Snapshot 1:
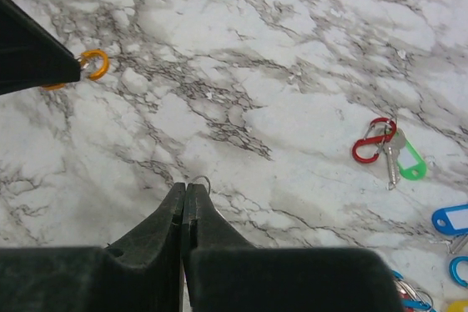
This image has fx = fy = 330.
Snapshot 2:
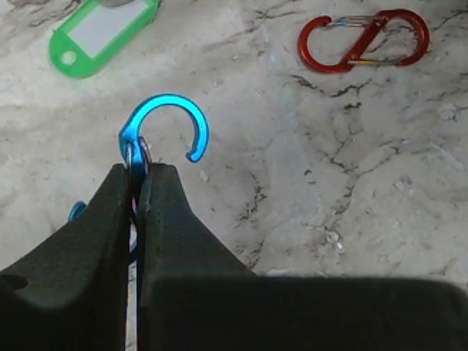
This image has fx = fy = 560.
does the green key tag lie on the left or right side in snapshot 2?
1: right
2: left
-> 2
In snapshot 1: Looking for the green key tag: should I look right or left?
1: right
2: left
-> 1
